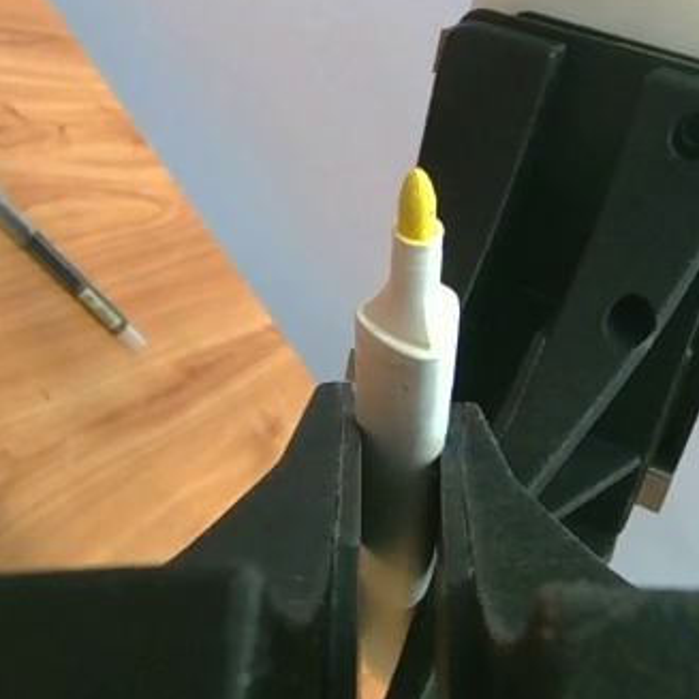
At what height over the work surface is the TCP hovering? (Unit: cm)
approx. 20.6 centimetres
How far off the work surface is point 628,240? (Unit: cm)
approx. 25.1 centimetres
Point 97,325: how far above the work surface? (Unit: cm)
approx. 0.0 centimetres
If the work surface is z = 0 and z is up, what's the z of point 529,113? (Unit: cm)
approx. 24.9 centimetres
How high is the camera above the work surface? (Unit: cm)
approx. 25.5 centimetres
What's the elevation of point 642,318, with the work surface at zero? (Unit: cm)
approx. 24.5 centimetres
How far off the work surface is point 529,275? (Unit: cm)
approx. 23.2 centimetres
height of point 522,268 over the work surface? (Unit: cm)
approx. 23.2 centimetres
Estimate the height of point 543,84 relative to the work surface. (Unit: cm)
approx. 25.4 centimetres
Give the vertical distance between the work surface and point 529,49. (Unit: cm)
approx. 25.5 centimetres
